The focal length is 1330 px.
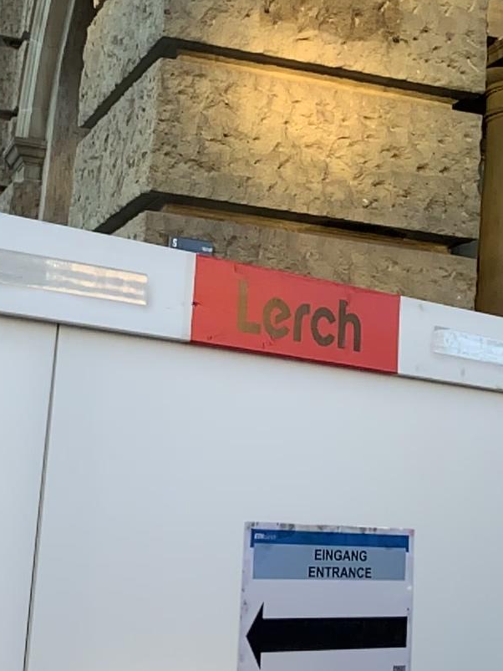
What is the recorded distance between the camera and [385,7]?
4415 mm

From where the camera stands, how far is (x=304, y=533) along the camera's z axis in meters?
2.35

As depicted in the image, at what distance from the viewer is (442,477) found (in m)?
2.60

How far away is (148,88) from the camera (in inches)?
165

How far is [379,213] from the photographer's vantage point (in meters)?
4.33

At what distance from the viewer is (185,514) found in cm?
219

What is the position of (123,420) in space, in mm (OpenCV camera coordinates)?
(-202, 132, 2107)

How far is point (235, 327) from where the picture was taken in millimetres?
2242

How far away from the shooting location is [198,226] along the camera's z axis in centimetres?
414

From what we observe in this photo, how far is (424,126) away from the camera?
4.42 metres
